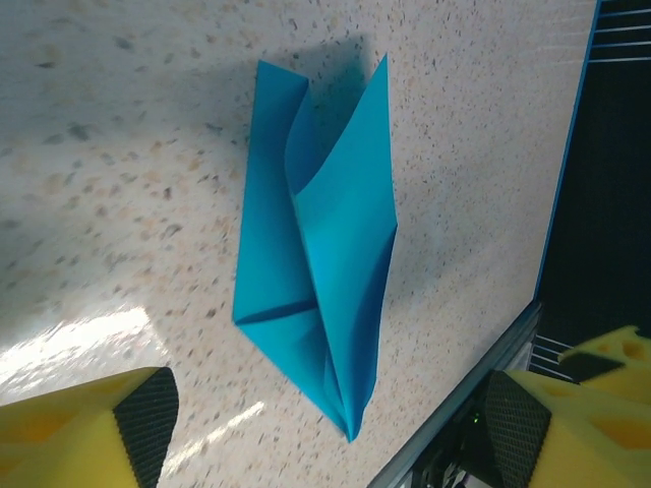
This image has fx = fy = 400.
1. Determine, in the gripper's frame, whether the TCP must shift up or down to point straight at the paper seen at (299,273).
down
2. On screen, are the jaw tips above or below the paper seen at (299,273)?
below
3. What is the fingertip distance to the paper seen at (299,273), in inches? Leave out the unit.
3.5
